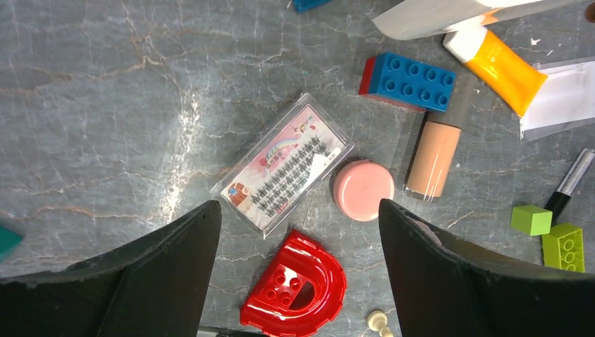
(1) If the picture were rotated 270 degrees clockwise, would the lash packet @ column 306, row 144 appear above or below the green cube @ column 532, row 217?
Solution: below
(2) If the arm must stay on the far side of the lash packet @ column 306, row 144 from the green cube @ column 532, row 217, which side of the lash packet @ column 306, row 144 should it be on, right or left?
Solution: left
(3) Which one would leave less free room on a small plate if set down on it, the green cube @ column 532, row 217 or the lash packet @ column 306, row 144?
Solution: the lash packet
